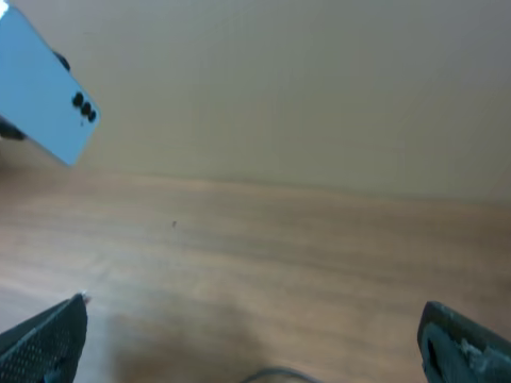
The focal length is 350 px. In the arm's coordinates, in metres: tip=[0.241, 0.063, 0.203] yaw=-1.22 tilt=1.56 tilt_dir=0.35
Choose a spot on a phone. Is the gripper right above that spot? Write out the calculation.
Phone: pixel (6, 69)
Where the gripper would land: below the image
Offset right in the image ≈ -0.179 m
Offset up in the image ≈ 0.193 m
Image right, in the arm's axes = (cos(yaw), sin(yaw)) = (cos(-1.22), sin(-1.22)) = (0.344, -0.939)
Image up, in the arm's axes = (-sin(yaw), cos(yaw)) = (0.939, 0.344)
Move = offset right · image right + offset up · image up = -0.179 · (0.344, -0.939) + 0.193 · (0.939, 0.344) = (0.120, 0.234) m
Goal = tip + move = (0.241, 0.063) + (0.120, 0.234) = (0.361, 0.297) m
Distance to move = √(0.120² + 0.234²) = 0.263 m
Lined up (within 0.02 m)? 0.263 ≥ 0.02, so no
